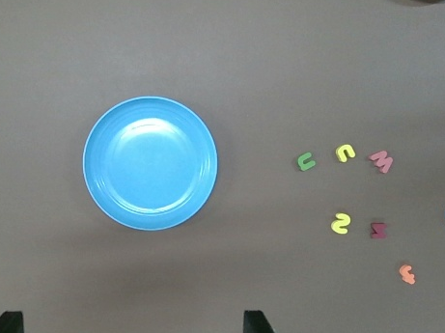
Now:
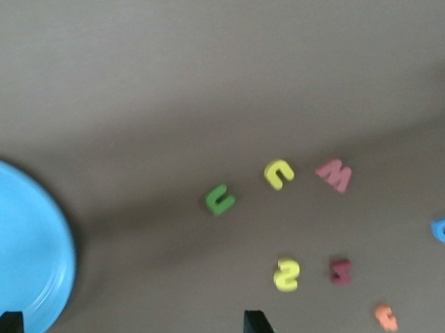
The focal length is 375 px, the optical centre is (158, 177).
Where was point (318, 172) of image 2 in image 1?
[370, 156]
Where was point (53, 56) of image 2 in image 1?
[227, 58]
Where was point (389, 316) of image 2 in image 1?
[409, 272]
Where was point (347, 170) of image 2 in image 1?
[390, 159]
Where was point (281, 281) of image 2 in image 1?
[336, 226]
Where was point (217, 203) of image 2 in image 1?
[304, 163]
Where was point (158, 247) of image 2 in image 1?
[262, 184]
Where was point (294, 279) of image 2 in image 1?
[346, 227]
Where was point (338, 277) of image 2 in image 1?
[375, 234]
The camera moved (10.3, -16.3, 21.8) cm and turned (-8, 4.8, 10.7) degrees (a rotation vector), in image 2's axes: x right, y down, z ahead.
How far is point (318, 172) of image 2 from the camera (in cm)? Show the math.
Same point in image 1: (370, 156)
Lens distortion: small
Corrected for the turn = (370, 156) rotated by (8, -4.8, -10.7) degrees = (323, 69)
Shift in y = 69 - 172 = -103 px
Pixels from centre = 69 - 177 = -108 px
Depth = (focal length * move down - pixels from centre * move ahead) / shift = (375 * (-16.3) - (-108) * 21.8) / (-103) = (-6112.5 - (-2354.4)) / (-103) = -3758.1 / (-103) = 36.5 cm
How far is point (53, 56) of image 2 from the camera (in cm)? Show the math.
Same point in image 1: (227, 58)
Lens distortion: small
Corrected for the turn = (227, 58) rotated by (8, -4.8, -10.7) degrees = (169, -10)
Shift in x = 169 - 53 = 116 px
Pixels from centre = 169 - 158 = 11 px
Depth = (focal length * move right - pixels from centre * move ahead) / shift = (375 * 10.3 - 11 * 21.8) / 116 = (3862.5 - 239.8) / 116 = 3622.7 / 116 = 31.2 cm
